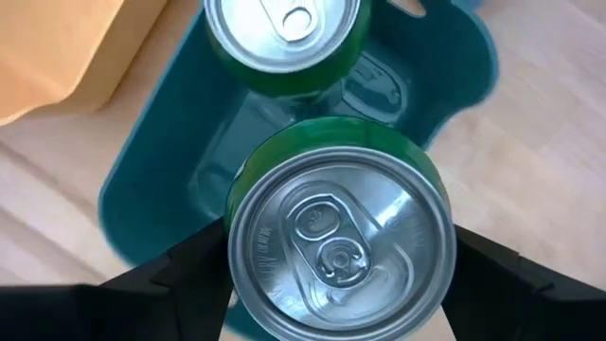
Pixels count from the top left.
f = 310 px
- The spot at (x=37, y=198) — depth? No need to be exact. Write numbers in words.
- ten inches
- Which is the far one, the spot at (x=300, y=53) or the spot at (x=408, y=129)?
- the spot at (x=408, y=129)
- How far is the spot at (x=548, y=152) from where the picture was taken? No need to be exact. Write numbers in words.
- nine inches
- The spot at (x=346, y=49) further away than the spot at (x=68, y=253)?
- no
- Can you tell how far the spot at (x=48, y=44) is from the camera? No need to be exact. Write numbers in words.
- nine inches
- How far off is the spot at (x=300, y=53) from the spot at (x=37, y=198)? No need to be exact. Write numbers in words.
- eleven inches
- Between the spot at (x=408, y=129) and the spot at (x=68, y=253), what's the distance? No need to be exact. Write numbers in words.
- twelve inches
